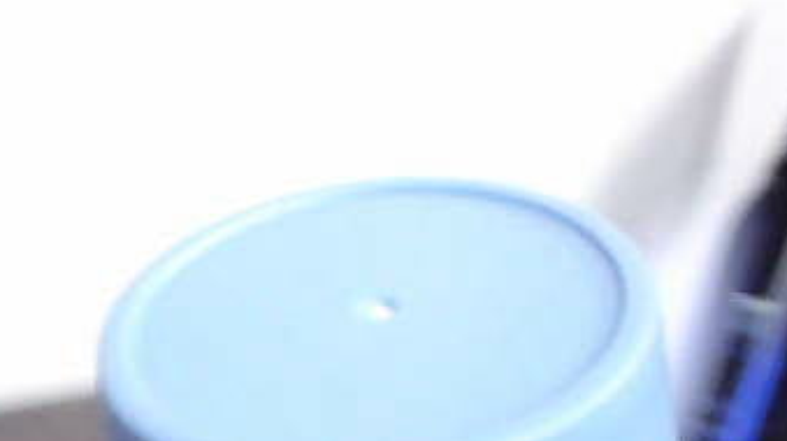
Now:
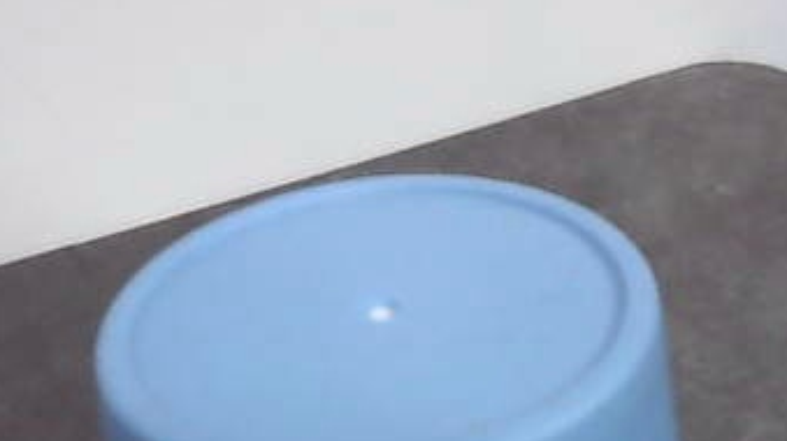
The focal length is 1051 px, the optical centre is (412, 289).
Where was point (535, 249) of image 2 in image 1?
moved
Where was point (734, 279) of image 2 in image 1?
out of view
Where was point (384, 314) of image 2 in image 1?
moved
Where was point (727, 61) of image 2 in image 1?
hidden
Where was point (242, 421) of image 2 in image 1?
moved
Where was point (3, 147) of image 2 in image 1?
out of view
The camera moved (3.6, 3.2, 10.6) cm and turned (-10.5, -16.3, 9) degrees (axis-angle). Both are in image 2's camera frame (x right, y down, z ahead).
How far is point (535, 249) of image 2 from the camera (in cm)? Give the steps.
Same point in image 1: it moved, so can't triangulate
Depth by eye ≈ 10.7 cm
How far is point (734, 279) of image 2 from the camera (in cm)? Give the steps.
Same point in image 1: out of view, so can't triangulate
Depth by eye ≈ 60.2 cm
